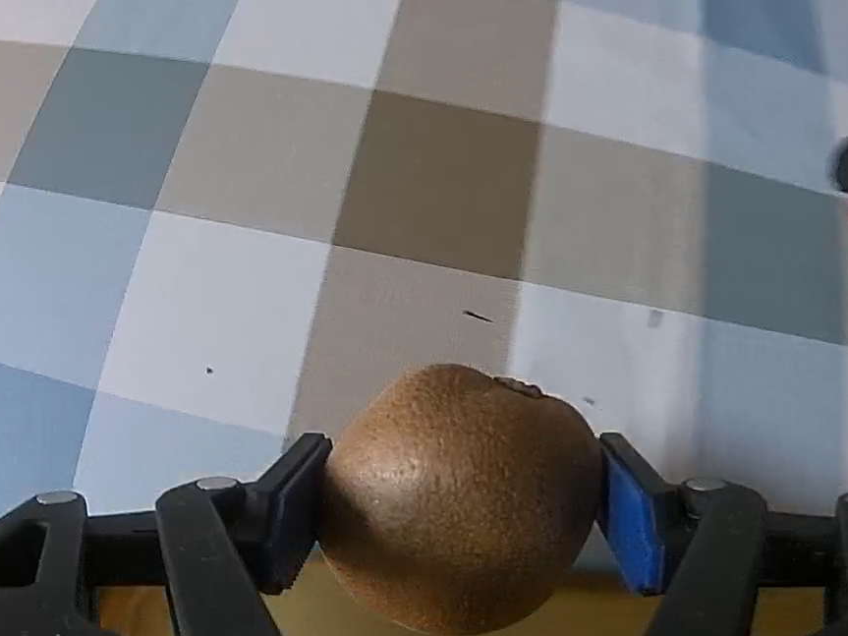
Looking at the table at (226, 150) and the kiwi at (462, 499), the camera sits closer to the kiwi.
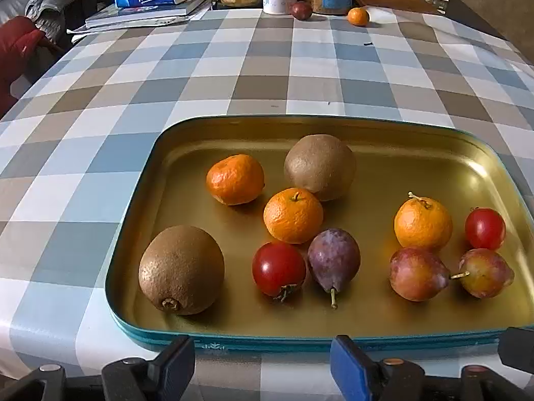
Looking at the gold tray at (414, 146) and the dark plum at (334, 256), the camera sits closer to the dark plum.
